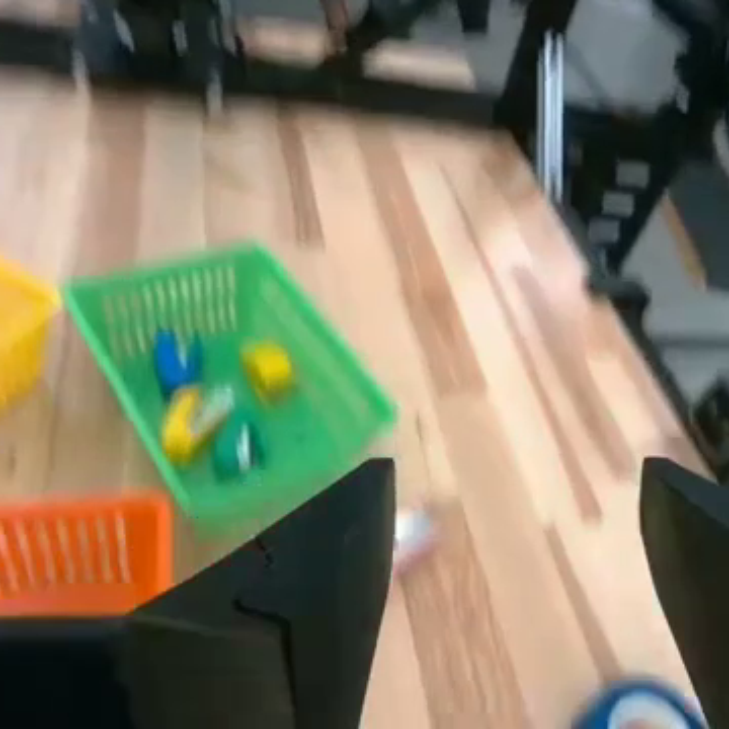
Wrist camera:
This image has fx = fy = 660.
Is the gripper currently to the right of the orange bin near (55,557), so that it must move left? Reply YES or NO. YES
How far is it, along the gripper's heading, from the fingertips to the orange bin near (55,557)? Give it in centimeters. 13.0 cm
I'd like to know the vertical offset, gripper frame, from my fingers' line to the orange bin near (55,557). Give it in centimeters. down: 11.0 cm
